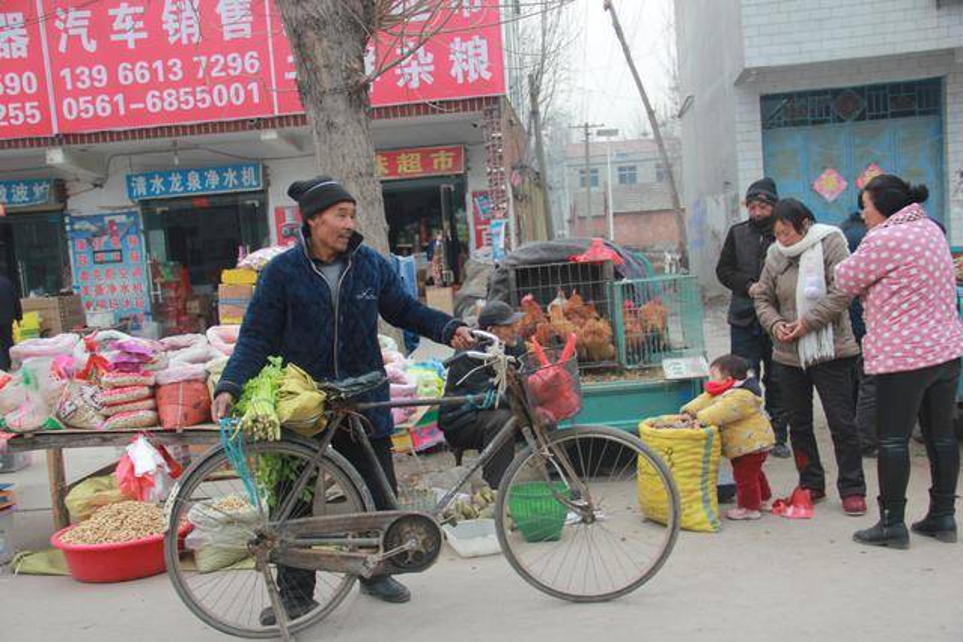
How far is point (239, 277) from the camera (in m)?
7.799
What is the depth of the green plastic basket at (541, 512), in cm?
379.3
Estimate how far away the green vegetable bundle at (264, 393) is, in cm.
325.6
